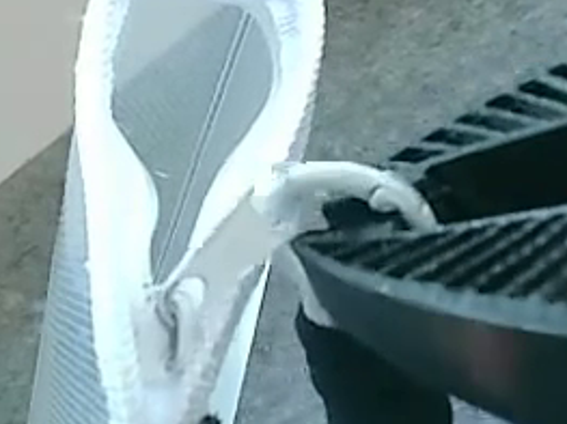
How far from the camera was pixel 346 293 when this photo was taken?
12.6 cm

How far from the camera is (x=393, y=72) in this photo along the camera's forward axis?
44.4 cm

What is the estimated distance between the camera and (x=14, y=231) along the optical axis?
0.435 m

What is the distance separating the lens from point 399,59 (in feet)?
1.474

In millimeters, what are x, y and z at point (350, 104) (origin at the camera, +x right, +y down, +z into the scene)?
(28, -46, 435)

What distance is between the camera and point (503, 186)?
0.133 meters

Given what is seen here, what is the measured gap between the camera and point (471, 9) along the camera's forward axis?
0.458 metres

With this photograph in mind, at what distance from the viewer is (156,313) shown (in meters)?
0.134

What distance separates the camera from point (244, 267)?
0.456 feet

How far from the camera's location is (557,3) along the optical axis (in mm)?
440
